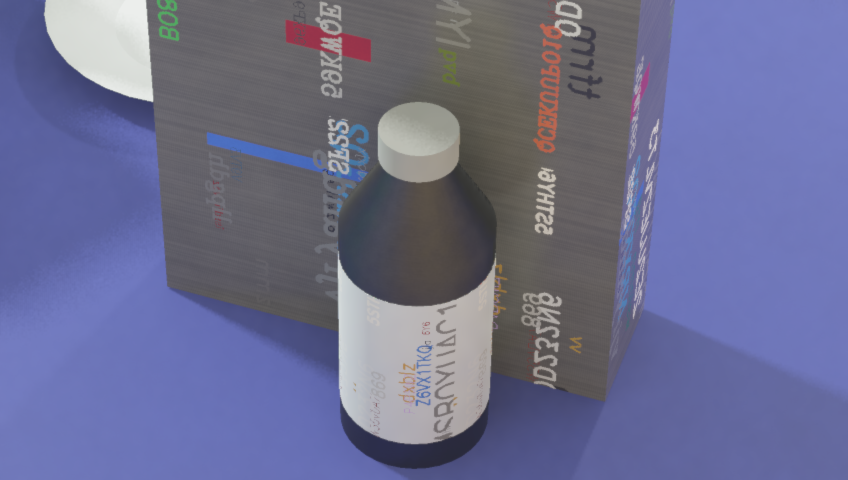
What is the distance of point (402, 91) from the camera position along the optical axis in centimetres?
100.6

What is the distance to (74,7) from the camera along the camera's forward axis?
4.085 ft

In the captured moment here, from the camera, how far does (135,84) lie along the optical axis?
3.950 ft

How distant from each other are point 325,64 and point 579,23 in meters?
0.110

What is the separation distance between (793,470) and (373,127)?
218 millimetres

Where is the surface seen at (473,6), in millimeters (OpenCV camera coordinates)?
(18, -85, 966)

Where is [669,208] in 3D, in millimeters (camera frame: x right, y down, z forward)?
(109, -14, 1168)

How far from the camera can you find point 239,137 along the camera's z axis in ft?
3.453

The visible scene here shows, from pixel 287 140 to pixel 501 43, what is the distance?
0.374 ft

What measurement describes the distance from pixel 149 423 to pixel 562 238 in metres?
0.186

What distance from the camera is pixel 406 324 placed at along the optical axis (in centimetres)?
99.9

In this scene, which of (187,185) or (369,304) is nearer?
(369,304)

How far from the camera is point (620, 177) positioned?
997 millimetres

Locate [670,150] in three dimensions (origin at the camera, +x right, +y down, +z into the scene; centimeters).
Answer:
(11.2, -4.1, 119.6)

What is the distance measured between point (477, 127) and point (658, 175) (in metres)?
0.198

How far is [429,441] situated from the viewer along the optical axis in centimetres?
104.5

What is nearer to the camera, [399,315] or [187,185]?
[399,315]

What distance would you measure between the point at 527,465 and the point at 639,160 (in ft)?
0.439

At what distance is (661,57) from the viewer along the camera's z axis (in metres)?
1.009

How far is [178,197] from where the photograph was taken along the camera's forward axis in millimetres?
1088
